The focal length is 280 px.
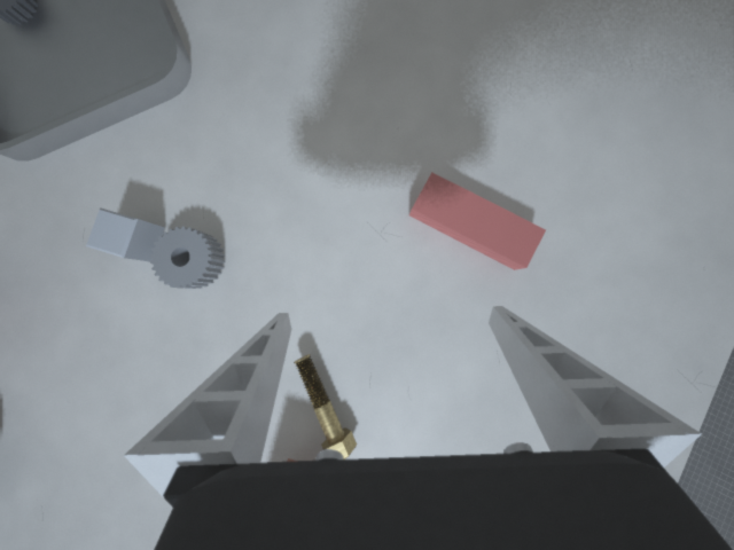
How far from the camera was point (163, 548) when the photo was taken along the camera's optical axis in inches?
1.57

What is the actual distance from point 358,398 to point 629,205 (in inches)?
9.15

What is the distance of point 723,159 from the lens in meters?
0.198

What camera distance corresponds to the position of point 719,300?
7.55 inches

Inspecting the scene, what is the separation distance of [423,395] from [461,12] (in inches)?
11.11

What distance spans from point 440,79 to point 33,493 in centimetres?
40.9

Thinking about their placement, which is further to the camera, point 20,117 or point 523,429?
point 20,117

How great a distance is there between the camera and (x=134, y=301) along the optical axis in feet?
0.659

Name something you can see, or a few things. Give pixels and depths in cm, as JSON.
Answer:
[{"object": "tray", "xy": [84, 70], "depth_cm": 21.1}, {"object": "gear", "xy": [177, 256], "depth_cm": 19.0}, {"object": "bolt", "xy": [325, 409], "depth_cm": 17.8}, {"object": "block", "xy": [477, 222], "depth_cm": 18.3}]

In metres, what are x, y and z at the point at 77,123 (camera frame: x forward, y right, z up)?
(0.198, -0.204, 0.107)

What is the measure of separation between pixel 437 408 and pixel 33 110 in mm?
366

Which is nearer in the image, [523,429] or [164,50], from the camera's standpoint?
[523,429]

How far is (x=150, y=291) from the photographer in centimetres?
20.1

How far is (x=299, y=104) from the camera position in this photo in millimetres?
208

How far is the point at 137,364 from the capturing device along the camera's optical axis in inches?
7.78

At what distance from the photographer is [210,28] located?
0.703 feet

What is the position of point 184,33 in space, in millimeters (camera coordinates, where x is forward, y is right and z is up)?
(214, -140, 184)
